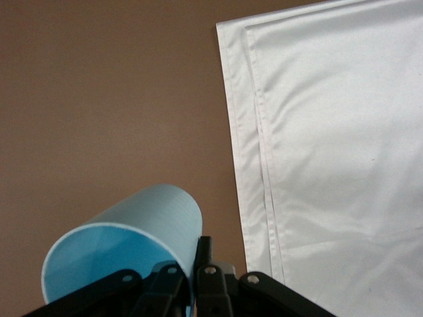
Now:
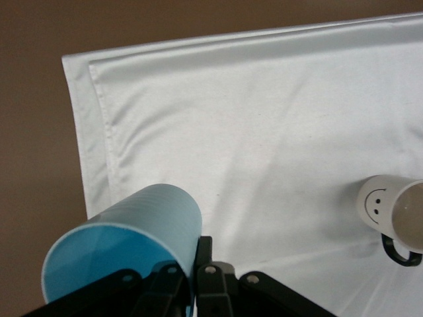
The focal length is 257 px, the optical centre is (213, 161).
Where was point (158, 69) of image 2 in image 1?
[312, 32]
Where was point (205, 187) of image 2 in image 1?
[360, 152]
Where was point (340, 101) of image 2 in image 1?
out of view
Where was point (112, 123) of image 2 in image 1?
[264, 90]
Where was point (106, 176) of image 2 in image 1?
[257, 143]
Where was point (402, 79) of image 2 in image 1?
out of view
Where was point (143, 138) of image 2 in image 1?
[296, 104]
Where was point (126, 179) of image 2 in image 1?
[278, 146]
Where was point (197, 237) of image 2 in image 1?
on the gripper
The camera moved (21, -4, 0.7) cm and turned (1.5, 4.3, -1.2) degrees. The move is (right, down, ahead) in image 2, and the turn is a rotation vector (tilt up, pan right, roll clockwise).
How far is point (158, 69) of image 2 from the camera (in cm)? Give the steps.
Same point in image 1: (312, 32)
Lens distortion: small
Without the rotation = (312, 32) rotated by (-1.5, -4.3, 1.2) degrees = (292, 45)
Parallax in x = 292 - 158 = 134 px
Pixels from centre = 292 - 213 = 79 px
Depth = (focal length * move right - pixels from centre * move ahead) / parallax = (257 * 21 - 79 * 0.7) / 134 = (5397 - 55.3) / 134 = 5341.7 / 134 = 39.9 cm
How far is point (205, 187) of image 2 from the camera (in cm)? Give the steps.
Same point in image 1: (360, 152)
Lens distortion: small
Without the rotation = (360, 152) rotated by (-1.5, -4.3, 1.2) degrees = (335, 162)
Parallax in x = 335 - 205 = 130 px
Pixels from centre = 335 - 213 = 122 px
Depth = (focal length * move right - pixels from centre * move ahead) / parallax = (257 * 21 - 122 * 0.7) / 130 = (5397 - 85.4) / 130 = 5311.6 / 130 = 40.9 cm
